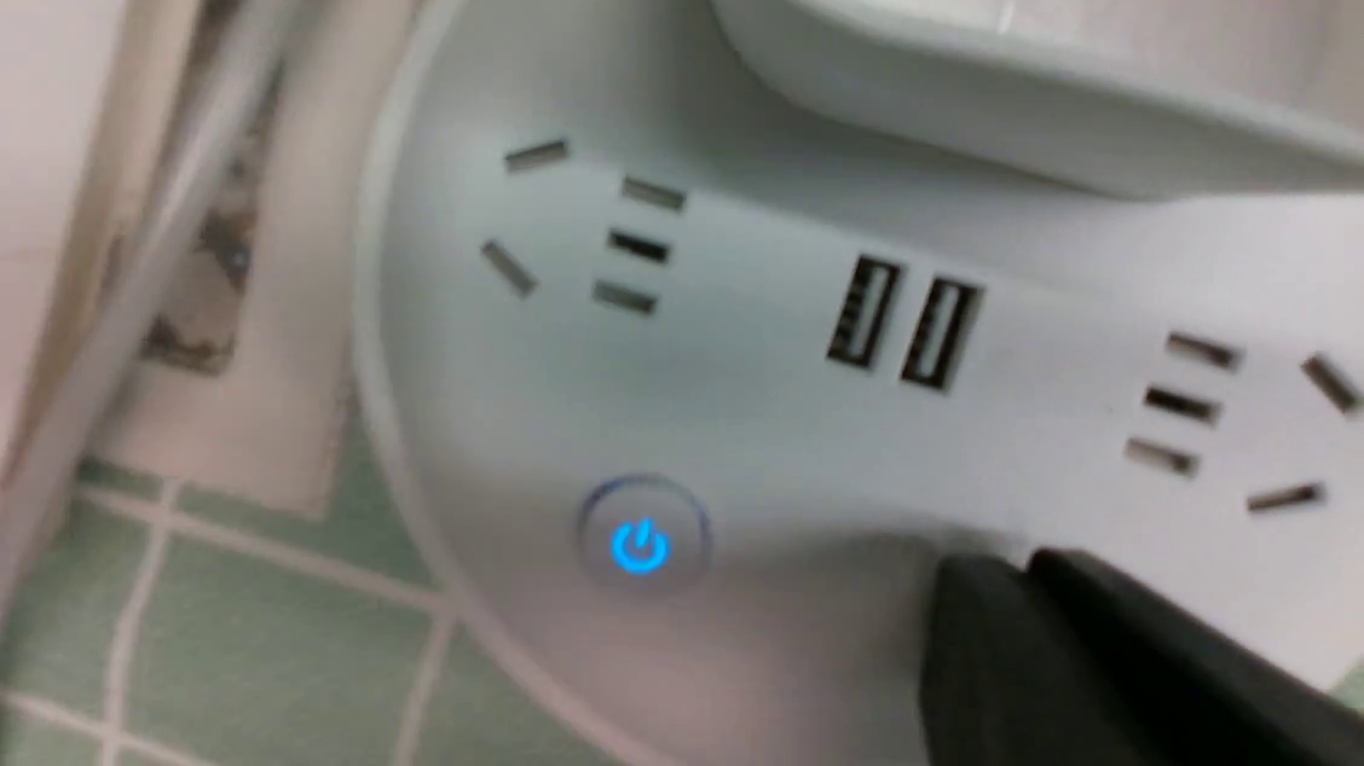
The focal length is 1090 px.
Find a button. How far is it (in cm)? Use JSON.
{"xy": [646, 544], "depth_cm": 13.3}
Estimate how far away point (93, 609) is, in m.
0.17
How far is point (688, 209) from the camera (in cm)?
12.5
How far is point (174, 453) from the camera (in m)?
0.17
